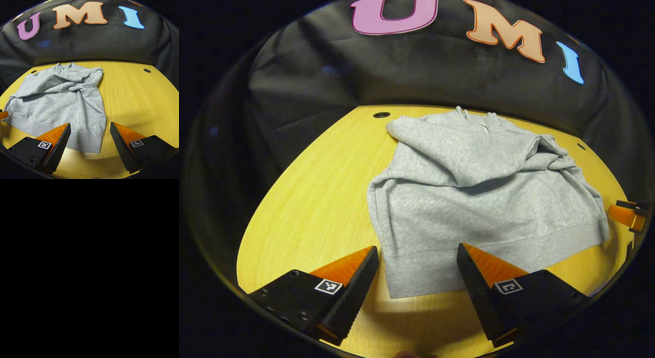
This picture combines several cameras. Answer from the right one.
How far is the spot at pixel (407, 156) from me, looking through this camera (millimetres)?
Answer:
roughly 255 millimetres
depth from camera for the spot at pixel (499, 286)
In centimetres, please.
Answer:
roughly 5.8 centimetres
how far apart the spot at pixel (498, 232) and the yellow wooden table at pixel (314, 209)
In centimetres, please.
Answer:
roughly 24.4 centimetres
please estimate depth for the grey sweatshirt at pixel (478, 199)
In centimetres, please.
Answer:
roughly 19.6 centimetres
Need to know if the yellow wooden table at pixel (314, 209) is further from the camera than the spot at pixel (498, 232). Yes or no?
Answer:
yes
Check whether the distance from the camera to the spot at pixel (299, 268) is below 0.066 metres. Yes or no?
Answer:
no
